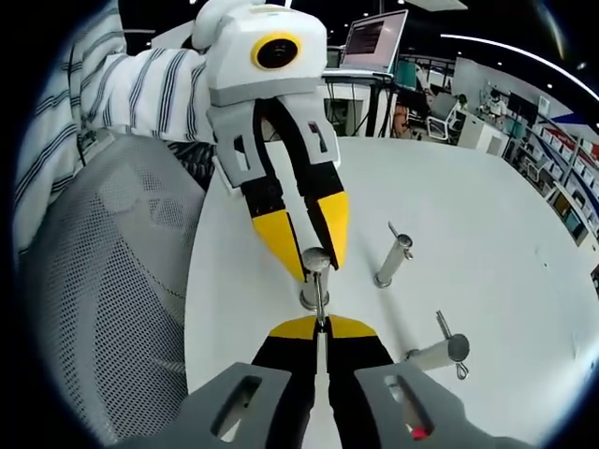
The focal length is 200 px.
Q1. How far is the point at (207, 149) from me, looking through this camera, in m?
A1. 0.703

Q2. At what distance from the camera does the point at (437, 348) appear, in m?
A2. 0.091

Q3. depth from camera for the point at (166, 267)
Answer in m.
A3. 0.187

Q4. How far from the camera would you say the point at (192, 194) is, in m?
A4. 0.263

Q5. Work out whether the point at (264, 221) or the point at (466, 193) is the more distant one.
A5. point at (466, 193)

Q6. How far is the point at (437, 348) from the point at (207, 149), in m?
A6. 0.902

